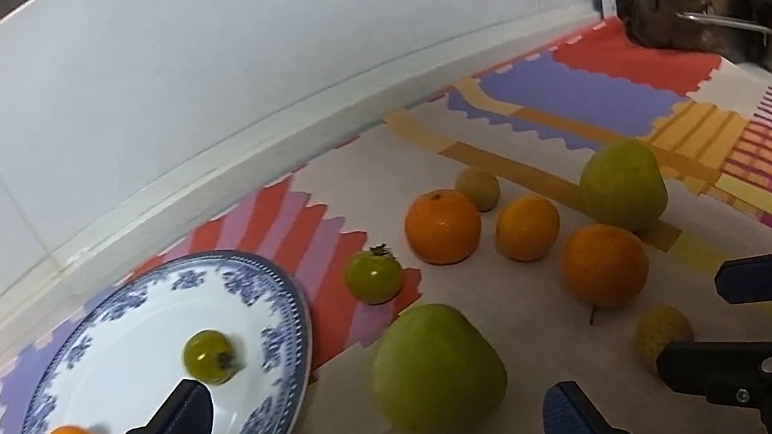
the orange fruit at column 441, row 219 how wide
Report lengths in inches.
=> 1.6 in.
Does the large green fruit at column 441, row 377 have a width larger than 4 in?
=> No.
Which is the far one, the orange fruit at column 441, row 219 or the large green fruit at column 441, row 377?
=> The orange fruit.
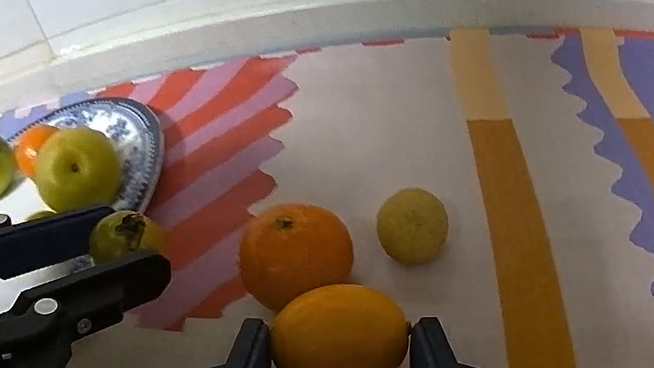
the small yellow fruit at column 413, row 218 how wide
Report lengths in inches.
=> 1.1 in.
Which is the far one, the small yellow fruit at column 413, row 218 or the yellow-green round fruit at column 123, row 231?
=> The small yellow fruit.
